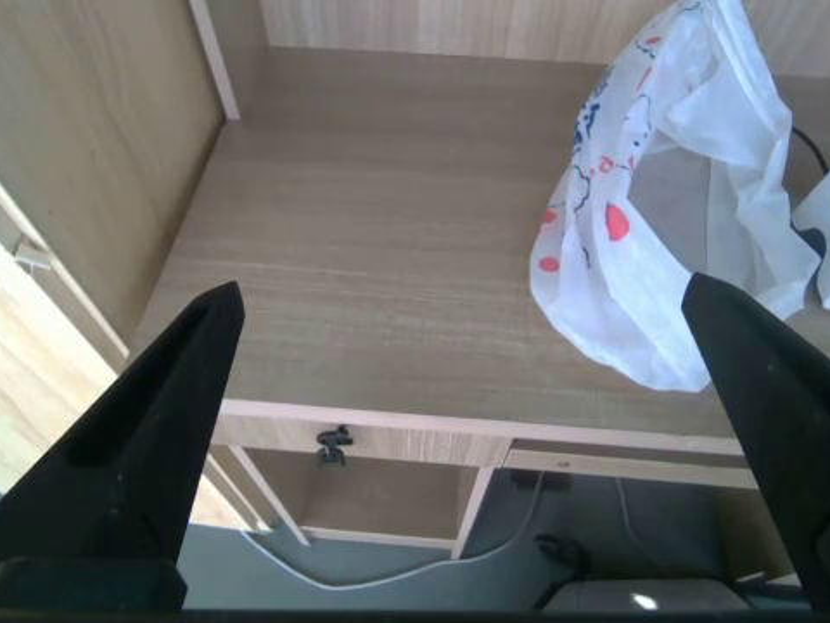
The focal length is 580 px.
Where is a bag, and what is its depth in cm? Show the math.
Pixel: (682, 127)
Edge pixels: (572, 153), (789, 226)
Apparent size = sqrt((789 - 572)^2 + (226 - 153)^2) = 229 px
Physical size ≈ 19.4 cm
Depth = focal length * physical size / apparent size = 580 * 19.4 / 229 = 49.1 cm
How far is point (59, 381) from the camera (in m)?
0.53
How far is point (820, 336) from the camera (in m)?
0.47
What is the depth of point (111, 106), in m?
0.43
